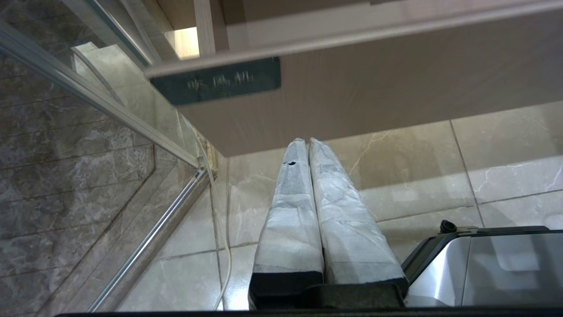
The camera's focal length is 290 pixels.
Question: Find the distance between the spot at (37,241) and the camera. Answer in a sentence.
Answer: The spot at (37,241) is at a depth of 603 mm.

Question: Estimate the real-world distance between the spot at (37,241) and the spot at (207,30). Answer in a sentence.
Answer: The estimated distance from the spot at (207,30) to the spot at (37,241) is 616 mm.

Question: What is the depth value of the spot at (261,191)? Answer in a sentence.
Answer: The camera sees the spot at (261,191) at a depth of 646 mm.

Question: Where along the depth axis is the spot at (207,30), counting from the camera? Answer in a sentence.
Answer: The range from the camera to the spot at (207,30) is 308 mm.

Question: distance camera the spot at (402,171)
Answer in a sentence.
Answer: The depth of the spot at (402,171) is 675 mm.

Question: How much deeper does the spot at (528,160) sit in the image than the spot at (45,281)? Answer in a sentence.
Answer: From the viewpoint, the spot at (528,160) is farther than the spot at (45,281) by approximately 97 mm.

